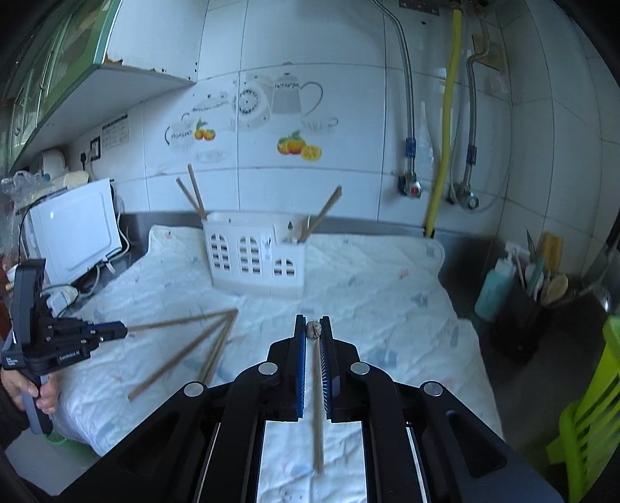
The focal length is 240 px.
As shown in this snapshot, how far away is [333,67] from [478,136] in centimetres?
35.4

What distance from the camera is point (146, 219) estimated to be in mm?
615

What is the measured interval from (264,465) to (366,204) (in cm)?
50.6

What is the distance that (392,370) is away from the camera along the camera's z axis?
0.283 m

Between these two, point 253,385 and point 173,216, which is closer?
point 253,385

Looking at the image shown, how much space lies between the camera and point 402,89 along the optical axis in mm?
379

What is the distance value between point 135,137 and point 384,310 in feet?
2.691

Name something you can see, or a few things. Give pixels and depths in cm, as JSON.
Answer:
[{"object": "white holder", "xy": [254, 256], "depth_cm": 41.1}]

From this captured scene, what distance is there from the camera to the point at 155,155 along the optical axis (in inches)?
20.85

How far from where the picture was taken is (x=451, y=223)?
0.481m

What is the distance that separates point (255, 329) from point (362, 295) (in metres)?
0.212

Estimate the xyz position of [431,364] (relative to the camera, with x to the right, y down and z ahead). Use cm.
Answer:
(17.2, 14.3, 28.4)

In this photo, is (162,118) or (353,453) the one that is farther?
(162,118)

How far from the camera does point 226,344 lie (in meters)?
0.324

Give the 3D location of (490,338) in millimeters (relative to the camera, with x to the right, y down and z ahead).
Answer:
(339, 140, 333)

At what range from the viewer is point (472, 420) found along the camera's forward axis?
46mm

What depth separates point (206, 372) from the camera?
271mm

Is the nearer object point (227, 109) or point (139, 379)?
point (139, 379)
